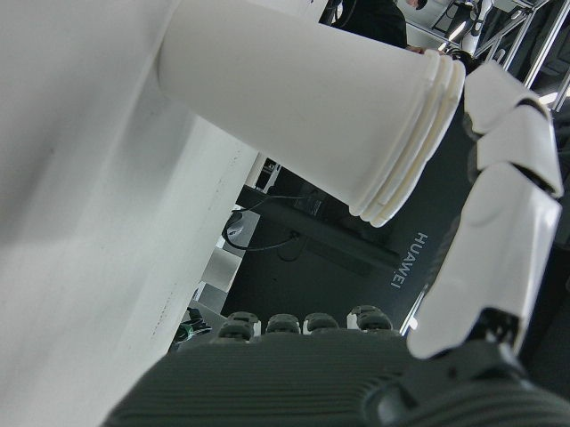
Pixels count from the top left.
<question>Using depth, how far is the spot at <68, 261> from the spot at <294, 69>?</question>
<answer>12.7 cm.</answer>
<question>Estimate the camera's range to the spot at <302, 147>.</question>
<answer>17.5 cm.</answer>
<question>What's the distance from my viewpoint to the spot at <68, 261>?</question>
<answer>18.0 cm.</answer>
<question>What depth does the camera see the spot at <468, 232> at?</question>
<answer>8.6 cm.</answer>
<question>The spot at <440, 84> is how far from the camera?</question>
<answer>15.6 cm.</answer>
